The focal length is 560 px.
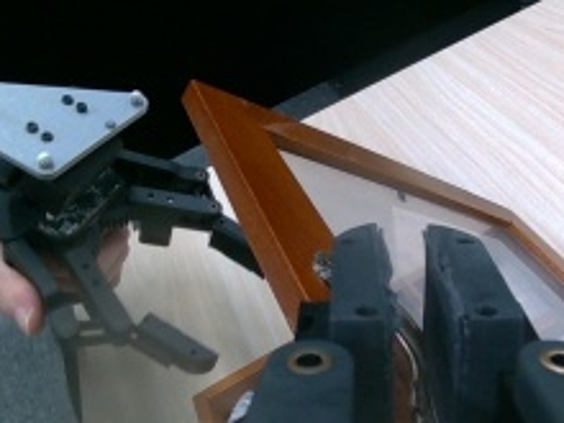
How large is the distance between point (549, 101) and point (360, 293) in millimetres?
422

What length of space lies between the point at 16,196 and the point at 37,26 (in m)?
0.799

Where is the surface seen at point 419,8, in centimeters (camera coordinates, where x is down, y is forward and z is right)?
(-45.4, 124.1, 31.0)

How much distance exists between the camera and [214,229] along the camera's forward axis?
31.4cm

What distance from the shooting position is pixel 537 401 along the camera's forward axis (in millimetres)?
61

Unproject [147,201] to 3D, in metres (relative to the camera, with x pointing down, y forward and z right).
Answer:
(-0.005, 0.305, -0.069)

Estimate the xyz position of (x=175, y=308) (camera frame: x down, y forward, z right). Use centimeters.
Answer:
(7.3, 42.8, -7.8)

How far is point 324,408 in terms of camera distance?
0.202ft

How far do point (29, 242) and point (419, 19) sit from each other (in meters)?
1.156

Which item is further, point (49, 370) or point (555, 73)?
point (49, 370)

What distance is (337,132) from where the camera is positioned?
0.513 metres

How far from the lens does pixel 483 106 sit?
0.462 metres

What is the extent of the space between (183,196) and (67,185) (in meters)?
0.063

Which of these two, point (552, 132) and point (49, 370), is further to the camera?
point (49, 370)

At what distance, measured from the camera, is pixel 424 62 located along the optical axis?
0.537 meters

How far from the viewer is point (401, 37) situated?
4.115ft

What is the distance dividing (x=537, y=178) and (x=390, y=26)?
3.045 feet

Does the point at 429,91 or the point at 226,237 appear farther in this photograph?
the point at 429,91

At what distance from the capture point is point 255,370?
298 millimetres

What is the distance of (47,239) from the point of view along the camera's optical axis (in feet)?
0.925

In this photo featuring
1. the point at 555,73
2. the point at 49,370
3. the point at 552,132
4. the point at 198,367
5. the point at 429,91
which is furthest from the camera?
the point at 49,370

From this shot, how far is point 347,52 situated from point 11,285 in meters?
1.053

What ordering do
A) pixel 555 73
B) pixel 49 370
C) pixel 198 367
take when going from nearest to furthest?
pixel 198 367, pixel 555 73, pixel 49 370
